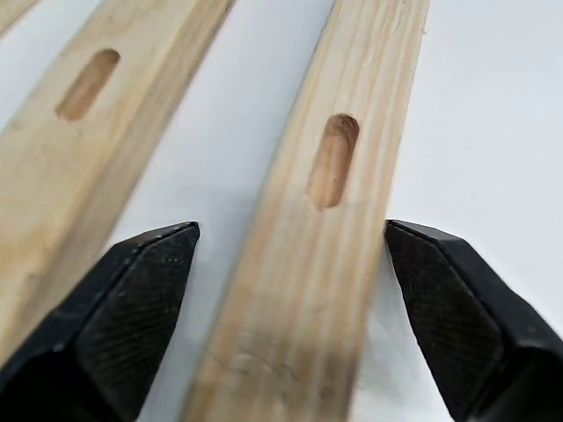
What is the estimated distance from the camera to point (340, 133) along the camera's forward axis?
0.107 meters

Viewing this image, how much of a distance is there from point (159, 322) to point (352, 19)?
14.4 centimetres

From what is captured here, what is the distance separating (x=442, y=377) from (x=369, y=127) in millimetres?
82

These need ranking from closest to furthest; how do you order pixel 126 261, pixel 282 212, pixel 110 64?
pixel 126 261 → pixel 282 212 → pixel 110 64

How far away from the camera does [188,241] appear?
0.299ft

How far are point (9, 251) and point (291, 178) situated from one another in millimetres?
92

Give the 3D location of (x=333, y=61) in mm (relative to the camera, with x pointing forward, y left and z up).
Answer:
(113, -20, 67)

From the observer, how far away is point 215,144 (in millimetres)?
120

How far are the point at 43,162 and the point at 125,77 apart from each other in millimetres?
48

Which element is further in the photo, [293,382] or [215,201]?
[215,201]

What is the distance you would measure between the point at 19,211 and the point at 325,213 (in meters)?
0.101

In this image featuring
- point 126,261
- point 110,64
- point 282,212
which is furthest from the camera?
point 110,64

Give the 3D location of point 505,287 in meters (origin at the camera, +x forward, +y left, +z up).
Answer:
(0.056, -0.046, -0.014)

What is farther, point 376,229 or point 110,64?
point 110,64

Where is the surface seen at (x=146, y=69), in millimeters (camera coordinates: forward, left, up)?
(115, 60, 65)

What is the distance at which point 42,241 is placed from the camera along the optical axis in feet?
0.277

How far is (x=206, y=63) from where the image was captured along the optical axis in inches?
5.36

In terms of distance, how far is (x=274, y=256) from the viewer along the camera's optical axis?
0.084 metres

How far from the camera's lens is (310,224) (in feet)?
0.286

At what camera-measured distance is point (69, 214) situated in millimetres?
91

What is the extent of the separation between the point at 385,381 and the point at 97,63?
173 mm

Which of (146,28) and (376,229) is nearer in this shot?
(376,229)

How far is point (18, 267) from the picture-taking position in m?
0.080
